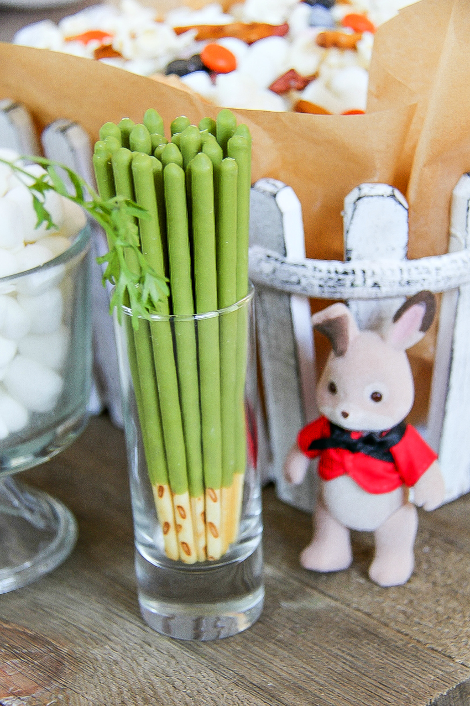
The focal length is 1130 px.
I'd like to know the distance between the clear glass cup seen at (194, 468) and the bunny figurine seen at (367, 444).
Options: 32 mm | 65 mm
65 mm
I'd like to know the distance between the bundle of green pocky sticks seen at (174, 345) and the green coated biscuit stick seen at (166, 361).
6 mm
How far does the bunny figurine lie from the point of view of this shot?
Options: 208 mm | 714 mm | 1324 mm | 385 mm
385 mm
